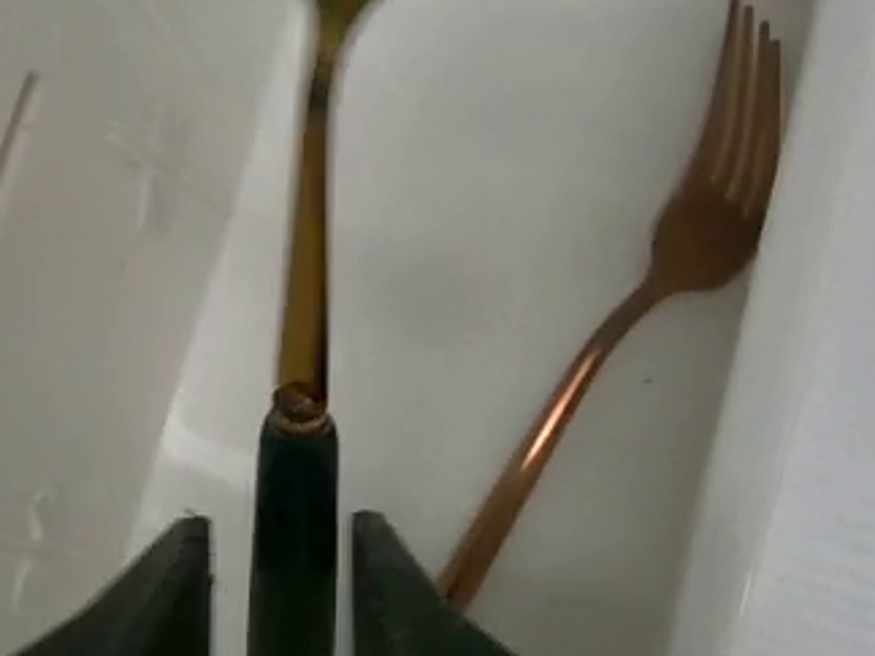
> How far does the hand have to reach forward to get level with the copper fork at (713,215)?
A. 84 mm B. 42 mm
A
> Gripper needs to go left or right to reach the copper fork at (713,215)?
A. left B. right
B
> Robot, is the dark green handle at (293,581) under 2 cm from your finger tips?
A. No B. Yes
B
